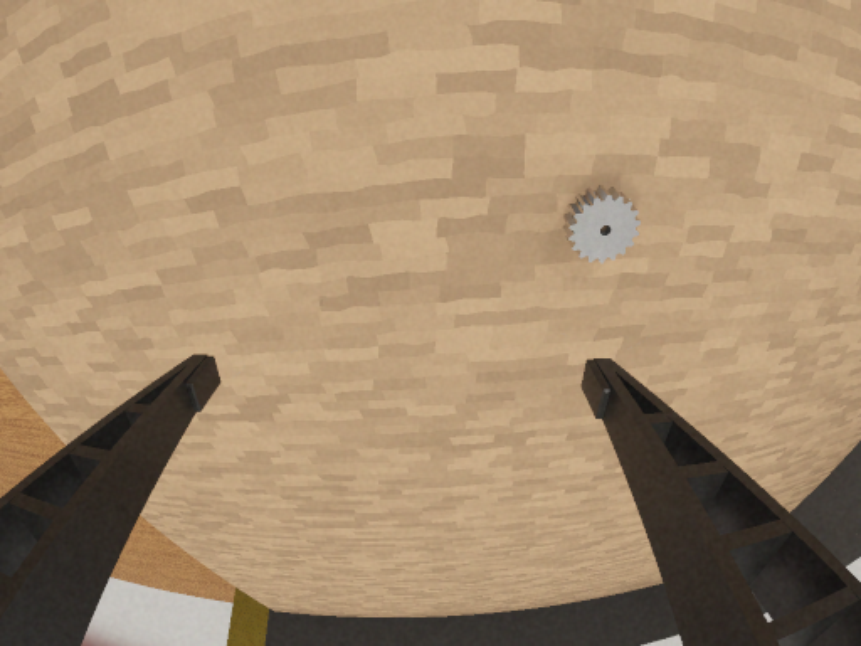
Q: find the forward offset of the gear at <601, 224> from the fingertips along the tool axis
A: About 9.8 centimetres.
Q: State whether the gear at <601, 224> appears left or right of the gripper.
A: Pretty sure it's right.
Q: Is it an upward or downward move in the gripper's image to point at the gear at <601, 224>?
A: Up, in the image.
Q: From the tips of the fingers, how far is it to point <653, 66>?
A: My estimate: 16.7 centimetres.
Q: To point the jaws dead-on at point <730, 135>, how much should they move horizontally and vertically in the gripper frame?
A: The move is 15.7 centimetres right and 6.9 centimetres up.
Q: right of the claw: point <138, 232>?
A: No
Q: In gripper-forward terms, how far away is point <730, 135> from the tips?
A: I'd say 9.9 centimetres.
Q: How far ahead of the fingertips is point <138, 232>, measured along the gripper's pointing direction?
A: 10.2 centimetres.
